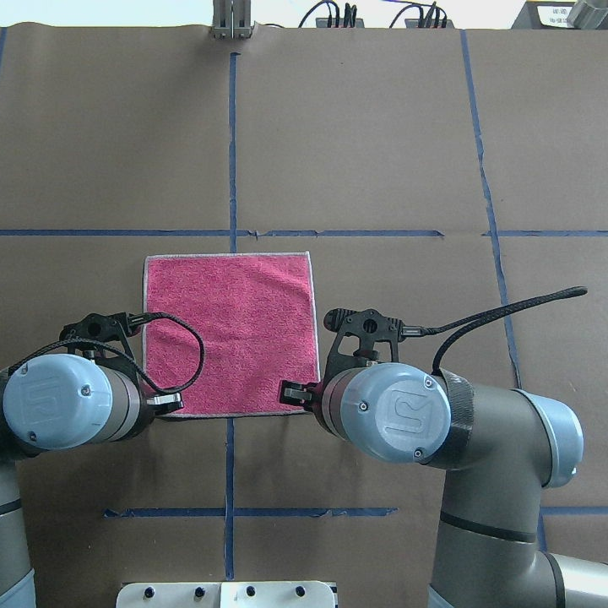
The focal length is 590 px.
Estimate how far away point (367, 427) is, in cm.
44.9
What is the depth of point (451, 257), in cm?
88.9
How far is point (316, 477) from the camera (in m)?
0.770
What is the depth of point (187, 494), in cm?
76.3
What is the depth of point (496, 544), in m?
0.458
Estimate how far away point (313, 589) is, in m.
0.712
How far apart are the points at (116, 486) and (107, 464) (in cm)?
3.2
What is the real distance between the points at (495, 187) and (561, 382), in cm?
31.5
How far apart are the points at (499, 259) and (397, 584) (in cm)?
48.4
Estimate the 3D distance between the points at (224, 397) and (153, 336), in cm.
13.4
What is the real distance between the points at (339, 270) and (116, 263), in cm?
33.2
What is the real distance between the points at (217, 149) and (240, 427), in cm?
44.3
